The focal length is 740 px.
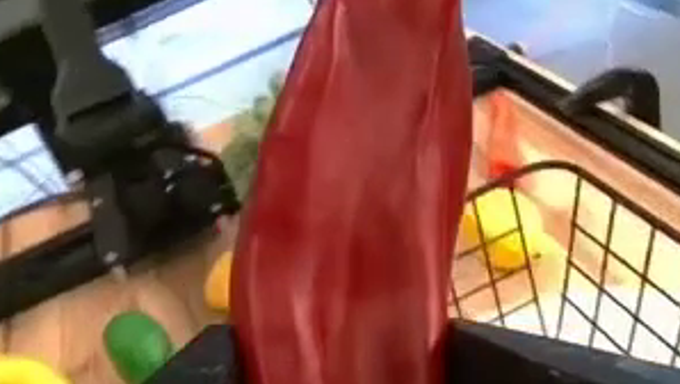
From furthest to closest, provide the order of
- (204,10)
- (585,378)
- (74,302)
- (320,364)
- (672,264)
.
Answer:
(204,10) > (74,302) > (672,264) > (320,364) > (585,378)

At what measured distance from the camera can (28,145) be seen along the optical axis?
99.1 cm

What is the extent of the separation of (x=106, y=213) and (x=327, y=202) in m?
0.638

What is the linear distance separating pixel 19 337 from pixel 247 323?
24.19 inches

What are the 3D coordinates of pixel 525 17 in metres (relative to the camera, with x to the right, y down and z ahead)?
(0.683, -0.646, 2.844)

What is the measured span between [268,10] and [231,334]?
137.49 inches

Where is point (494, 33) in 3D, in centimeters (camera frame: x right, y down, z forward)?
(55.7, -57.9, 279.7)

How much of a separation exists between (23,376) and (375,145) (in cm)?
53.1

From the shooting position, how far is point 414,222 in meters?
0.097

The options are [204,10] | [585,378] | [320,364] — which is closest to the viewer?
[585,378]

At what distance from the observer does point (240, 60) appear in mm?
3129

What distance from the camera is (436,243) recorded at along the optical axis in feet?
0.324

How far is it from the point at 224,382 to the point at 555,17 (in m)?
2.889

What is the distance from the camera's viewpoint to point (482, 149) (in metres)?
0.678

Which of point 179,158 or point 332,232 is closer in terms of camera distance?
point 332,232

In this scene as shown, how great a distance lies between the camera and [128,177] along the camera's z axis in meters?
0.662

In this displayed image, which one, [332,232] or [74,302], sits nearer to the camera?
[332,232]

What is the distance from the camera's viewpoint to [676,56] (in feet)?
7.812

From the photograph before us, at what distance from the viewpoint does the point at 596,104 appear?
2.167 feet

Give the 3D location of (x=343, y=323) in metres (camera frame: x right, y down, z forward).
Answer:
(0.000, 0.017, 0.093)

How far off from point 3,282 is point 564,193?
0.494m

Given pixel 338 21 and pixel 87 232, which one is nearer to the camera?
pixel 338 21

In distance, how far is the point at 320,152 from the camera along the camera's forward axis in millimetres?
99
